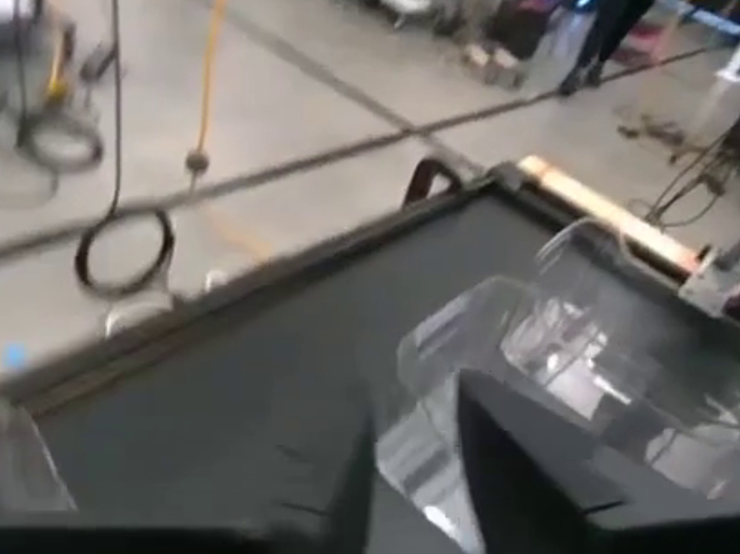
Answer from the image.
Query: Judge whether the surface at (537, 233) lies more than 1m away from the camera. Return a boolean.
Result: False
Query: Judge whether the surface at (664, 247) lies more than 2m away from the camera. Return a boolean.
Result: False
Query: Judge whether the surface at (164, 460) lies more than 0.3m away from the camera. Return a boolean.
Result: True
Query: Judge whether the surface at (477, 233) lies more than 0.4m away from the camera. Return a boolean.
Result: True
Query: Judge whether the surface at (220, 168) lies more than 5m away from the camera. Return a boolean.
Result: False
Query: Judge whether the surface at (655, 429) lies more than 1.3m away from the camera. Return a boolean.
Result: False
